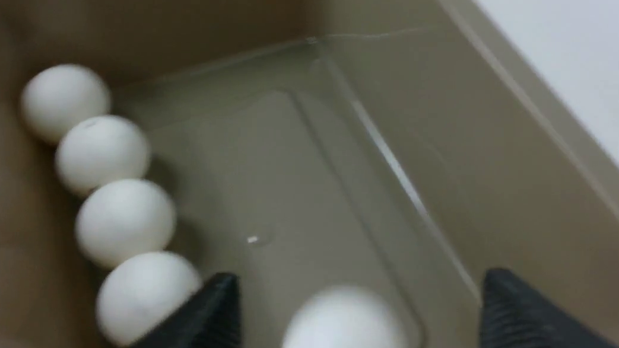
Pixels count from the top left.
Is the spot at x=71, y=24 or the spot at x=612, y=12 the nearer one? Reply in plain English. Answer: Should be the spot at x=612, y=12.
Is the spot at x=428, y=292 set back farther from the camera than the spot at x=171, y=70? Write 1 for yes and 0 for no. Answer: 0
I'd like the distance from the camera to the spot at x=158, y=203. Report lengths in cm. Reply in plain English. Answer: I'd estimate 23.6 centimetres.
